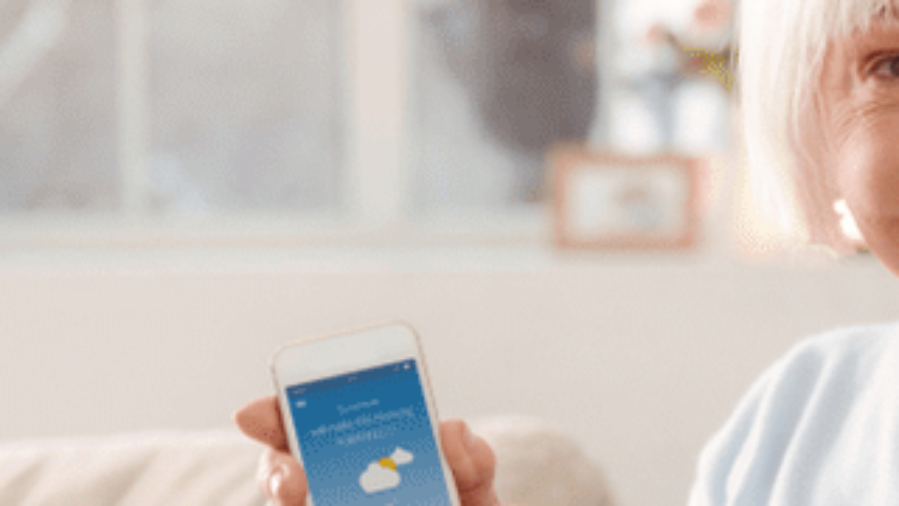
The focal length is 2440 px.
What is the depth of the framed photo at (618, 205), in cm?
346.9
